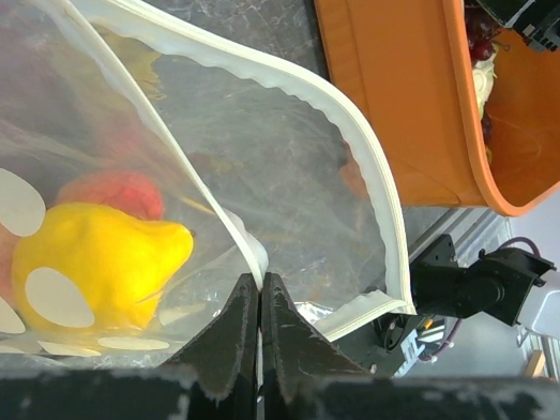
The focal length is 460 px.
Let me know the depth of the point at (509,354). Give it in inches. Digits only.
31.3
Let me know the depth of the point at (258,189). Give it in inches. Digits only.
17.3
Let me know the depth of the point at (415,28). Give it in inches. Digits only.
15.8
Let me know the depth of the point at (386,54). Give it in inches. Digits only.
17.1
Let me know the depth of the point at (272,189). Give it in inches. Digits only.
17.7
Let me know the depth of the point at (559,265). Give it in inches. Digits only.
31.2
